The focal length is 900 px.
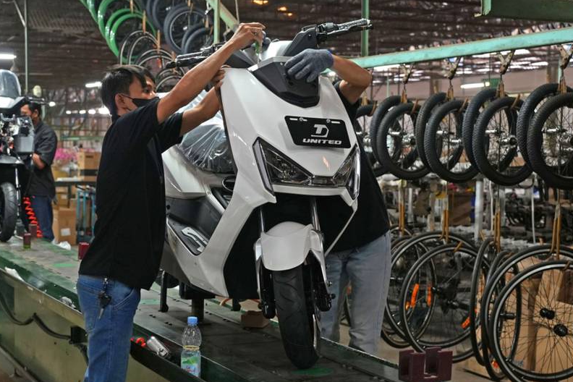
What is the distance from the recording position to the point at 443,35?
1678 cm

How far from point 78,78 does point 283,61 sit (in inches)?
966

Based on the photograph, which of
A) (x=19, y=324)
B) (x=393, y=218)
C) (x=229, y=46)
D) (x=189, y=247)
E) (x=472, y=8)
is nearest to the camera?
(x=229, y=46)

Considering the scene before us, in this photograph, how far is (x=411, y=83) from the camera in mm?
25998

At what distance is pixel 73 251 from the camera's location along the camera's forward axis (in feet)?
21.1

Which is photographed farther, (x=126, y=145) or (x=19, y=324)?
(x=19, y=324)

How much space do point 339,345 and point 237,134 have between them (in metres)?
1.02

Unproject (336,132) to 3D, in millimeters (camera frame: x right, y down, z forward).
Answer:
(178, -211, 3261)

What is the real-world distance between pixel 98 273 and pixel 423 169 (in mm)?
3149

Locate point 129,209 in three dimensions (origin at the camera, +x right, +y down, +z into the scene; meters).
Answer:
(-0.56, 0.07, 3.20)

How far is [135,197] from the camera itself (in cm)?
320

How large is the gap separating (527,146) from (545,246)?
85 centimetres

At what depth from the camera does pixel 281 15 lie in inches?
529

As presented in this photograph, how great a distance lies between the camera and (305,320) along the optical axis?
10.3 feet

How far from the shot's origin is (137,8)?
34.0 feet

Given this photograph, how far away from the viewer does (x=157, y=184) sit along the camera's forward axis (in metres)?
3.31

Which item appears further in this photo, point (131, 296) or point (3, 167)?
point (3, 167)

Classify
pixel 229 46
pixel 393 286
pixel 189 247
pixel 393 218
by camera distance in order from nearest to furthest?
1. pixel 229 46
2. pixel 189 247
3. pixel 393 286
4. pixel 393 218

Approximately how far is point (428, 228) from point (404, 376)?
16.8 feet

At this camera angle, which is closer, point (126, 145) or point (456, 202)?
point (126, 145)

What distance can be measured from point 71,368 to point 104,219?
1.49 meters

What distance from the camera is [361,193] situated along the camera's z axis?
409 centimetres

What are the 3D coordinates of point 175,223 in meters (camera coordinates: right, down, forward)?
(-0.48, 0.14, 3.85)
